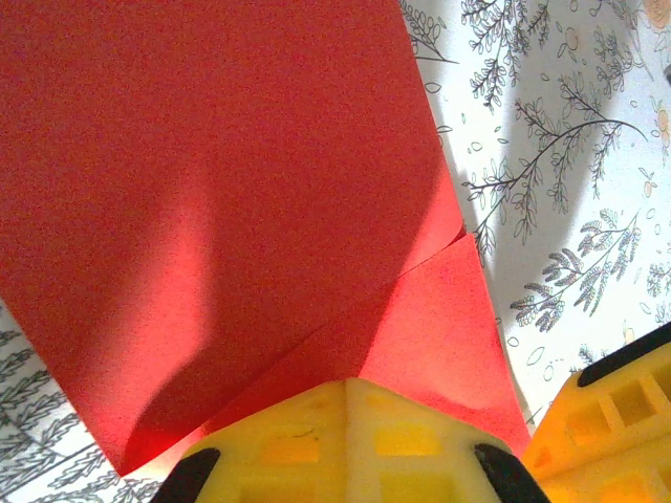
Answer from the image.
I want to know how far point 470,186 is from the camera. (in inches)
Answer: Approximately 4.9 in.
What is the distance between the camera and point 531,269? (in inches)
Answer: Approximately 5.6 in.
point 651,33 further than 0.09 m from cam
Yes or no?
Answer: Yes.
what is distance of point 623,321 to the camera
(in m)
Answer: Approximately 0.183 m.
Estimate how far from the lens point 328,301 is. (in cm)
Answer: Approximately 9.3 cm.
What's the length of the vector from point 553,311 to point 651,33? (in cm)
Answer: Approximately 16.1 cm.
